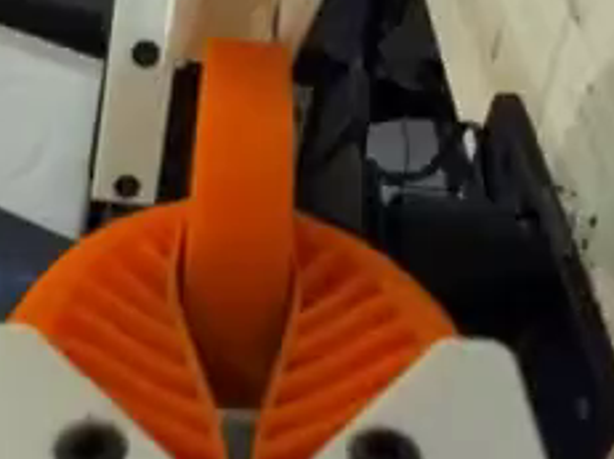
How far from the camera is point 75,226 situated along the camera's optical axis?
0.308m

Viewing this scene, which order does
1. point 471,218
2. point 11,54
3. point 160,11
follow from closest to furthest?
1. point 160,11
2. point 11,54
3. point 471,218

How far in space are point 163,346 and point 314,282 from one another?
0.026m

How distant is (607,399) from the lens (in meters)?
0.369

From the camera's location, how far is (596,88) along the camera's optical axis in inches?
16.41

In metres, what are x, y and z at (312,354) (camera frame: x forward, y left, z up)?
(0.138, 0.000, -0.017)

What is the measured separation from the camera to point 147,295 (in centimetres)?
14.9

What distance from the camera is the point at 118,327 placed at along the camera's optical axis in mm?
143

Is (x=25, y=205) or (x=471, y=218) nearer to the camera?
(x=25, y=205)

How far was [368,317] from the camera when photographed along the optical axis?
0.473 feet

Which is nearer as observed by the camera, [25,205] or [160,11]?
[160,11]

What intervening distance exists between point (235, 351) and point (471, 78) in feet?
1.501

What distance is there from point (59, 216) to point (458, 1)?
0.385 m

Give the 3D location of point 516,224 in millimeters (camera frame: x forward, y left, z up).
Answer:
(437, -91, 3)

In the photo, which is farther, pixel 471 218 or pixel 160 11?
pixel 471 218

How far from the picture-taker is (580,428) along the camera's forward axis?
38.2cm

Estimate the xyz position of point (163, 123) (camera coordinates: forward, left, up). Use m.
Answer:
(0.277, 0.042, 0.031)

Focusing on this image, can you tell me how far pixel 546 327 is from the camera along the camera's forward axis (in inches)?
16.46

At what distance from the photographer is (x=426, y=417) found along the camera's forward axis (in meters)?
0.127

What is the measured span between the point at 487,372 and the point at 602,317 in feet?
0.894

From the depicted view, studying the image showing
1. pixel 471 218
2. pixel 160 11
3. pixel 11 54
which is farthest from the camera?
pixel 471 218

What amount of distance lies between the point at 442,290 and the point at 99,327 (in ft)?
0.977

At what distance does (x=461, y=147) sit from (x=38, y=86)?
0.988 ft
